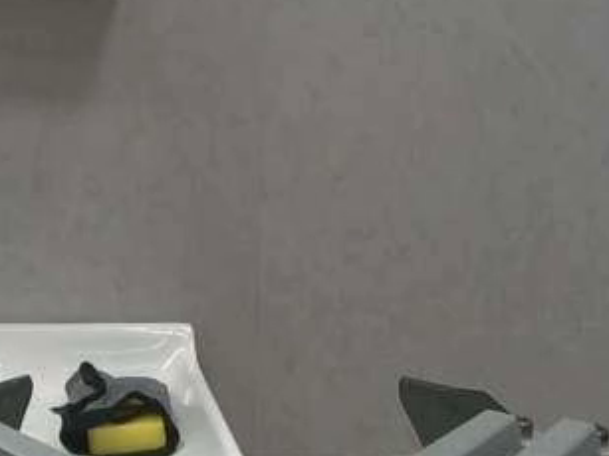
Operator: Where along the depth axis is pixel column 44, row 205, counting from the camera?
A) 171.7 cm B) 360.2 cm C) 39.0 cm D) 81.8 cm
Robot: D
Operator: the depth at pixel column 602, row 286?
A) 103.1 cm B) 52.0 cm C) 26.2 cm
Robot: A
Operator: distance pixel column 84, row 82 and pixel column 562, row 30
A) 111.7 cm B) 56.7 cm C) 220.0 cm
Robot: B
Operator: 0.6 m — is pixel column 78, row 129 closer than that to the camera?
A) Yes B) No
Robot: B
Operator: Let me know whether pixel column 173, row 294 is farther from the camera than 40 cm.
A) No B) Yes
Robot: B
